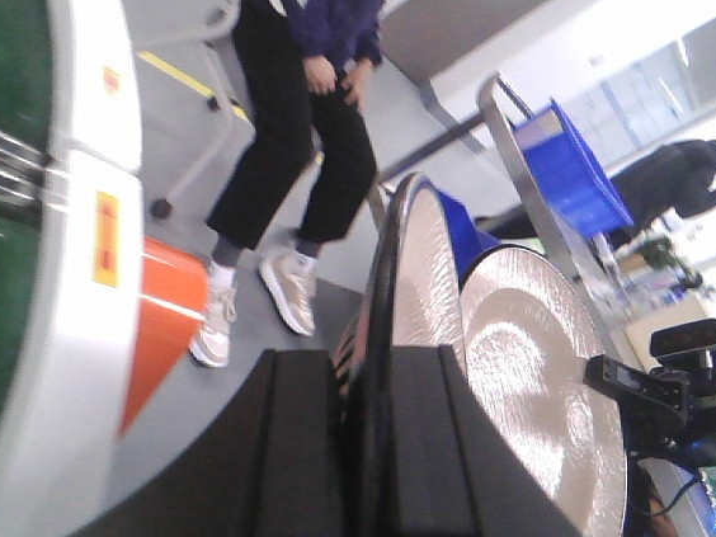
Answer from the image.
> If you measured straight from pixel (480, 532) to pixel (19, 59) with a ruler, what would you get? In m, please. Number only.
0.623
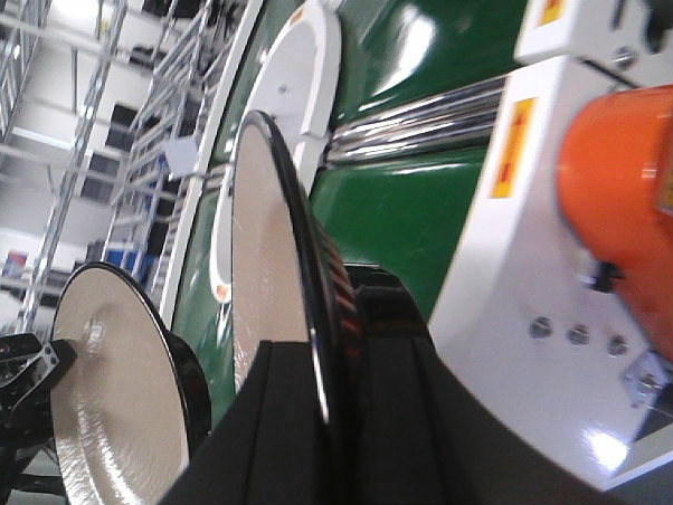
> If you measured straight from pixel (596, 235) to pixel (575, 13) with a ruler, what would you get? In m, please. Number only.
0.188
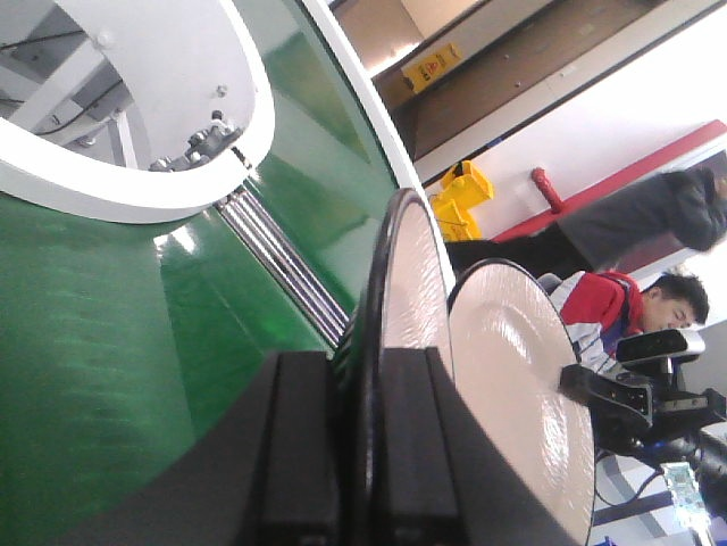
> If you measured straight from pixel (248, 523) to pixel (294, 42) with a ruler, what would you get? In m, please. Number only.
1.208
